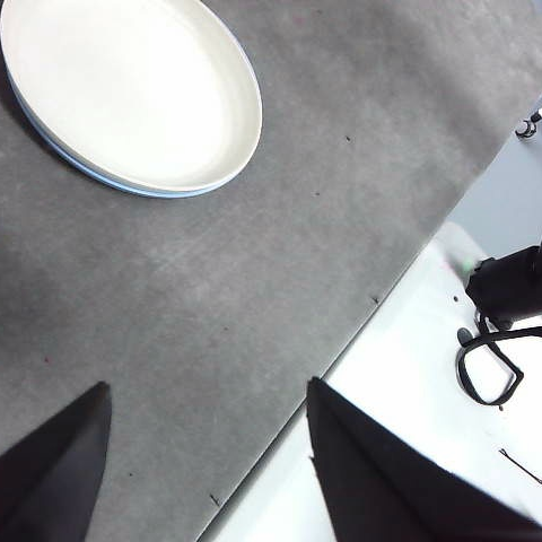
The distance separating the white plate at pixel [140, 89] from the fingertips is 33.7 centimeters.
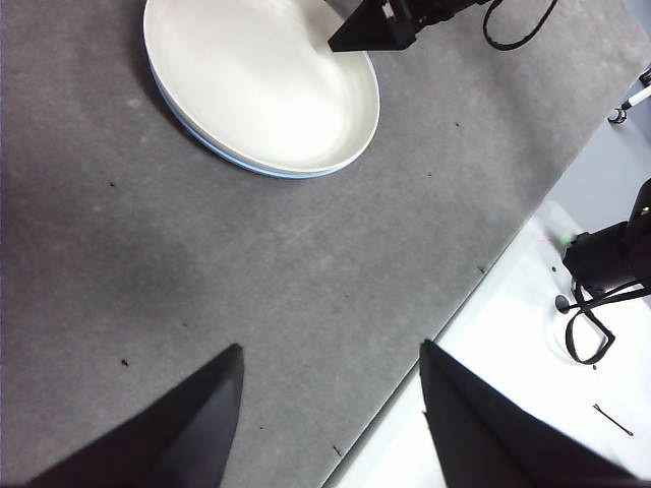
The distance separating the white plate at pixel [249, 73] from the fingertips is 33.5 centimeters.
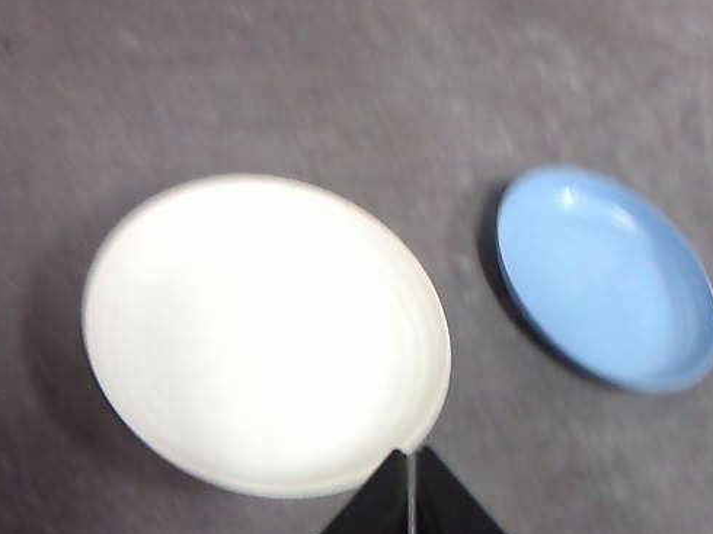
The distance separating the white plate at pixel [267, 338] from the fingertips is 27.9 centimeters.
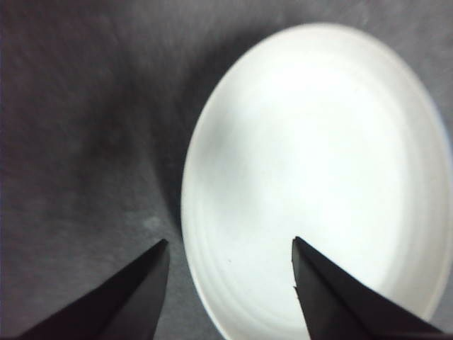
The distance separating the white plate at pixel [320, 145] from the fingertips is 12.1 centimeters.
